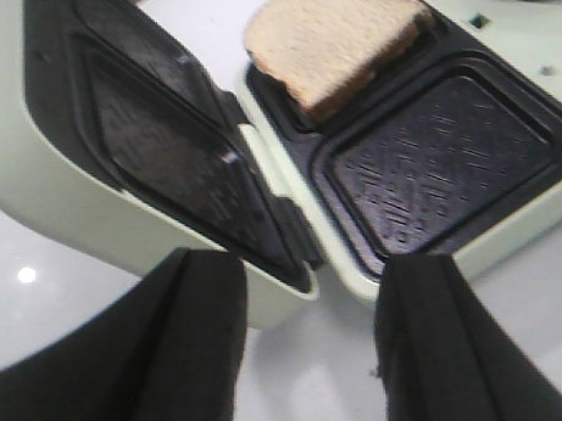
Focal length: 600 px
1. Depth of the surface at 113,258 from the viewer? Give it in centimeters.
21.2 centimeters.
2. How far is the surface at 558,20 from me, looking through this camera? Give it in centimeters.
About 33.9 centimeters from the camera.
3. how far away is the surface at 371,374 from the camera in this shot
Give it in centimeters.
It's roughly 34.7 centimeters from the lens.
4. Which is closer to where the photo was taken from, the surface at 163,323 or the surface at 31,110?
That would be the surface at 163,323.
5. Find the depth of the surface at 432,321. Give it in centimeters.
Roughly 9.4 centimeters.
